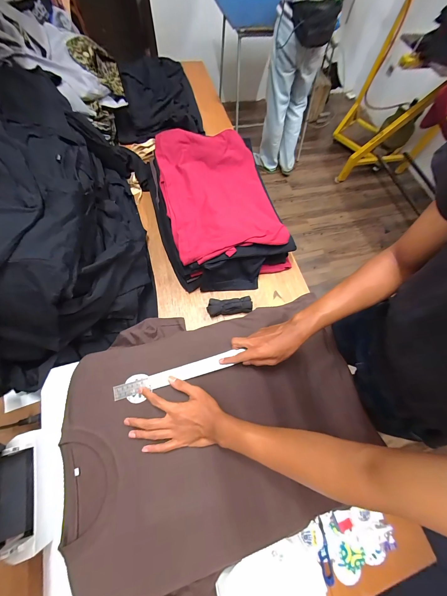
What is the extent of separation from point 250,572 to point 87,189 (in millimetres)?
846

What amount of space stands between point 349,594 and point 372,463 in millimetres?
439

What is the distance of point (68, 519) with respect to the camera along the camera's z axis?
1.260 feet

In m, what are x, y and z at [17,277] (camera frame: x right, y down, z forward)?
(-0.329, -0.031, 0.381)

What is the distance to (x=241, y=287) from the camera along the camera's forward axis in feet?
2.320

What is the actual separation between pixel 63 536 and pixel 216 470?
0.266m

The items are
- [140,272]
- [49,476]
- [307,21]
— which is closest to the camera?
[49,476]

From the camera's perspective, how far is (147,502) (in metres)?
0.389

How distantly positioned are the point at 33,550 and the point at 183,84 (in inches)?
57.84

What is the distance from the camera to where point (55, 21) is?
94.9cm

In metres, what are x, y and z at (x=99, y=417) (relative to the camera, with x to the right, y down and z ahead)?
(-0.243, 0.236, 0.453)

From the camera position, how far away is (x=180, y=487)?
0.405 metres

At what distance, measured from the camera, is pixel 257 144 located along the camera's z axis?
2121 mm

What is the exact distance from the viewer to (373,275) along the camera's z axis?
428 millimetres

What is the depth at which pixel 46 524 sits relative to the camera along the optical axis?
0.381 meters

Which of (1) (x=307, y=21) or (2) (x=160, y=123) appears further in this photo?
(1) (x=307, y=21)

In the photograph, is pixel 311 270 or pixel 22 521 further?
pixel 311 270

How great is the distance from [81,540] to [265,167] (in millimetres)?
2378

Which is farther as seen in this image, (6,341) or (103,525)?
(6,341)

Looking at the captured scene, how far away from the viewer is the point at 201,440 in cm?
43.3

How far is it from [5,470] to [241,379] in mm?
479

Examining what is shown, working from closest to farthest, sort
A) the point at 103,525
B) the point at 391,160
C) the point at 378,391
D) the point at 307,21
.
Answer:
the point at 103,525 → the point at 378,391 → the point at 307,21 → the point at 391,160

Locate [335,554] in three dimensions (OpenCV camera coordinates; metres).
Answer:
(0.236, 0.543, 0.460)
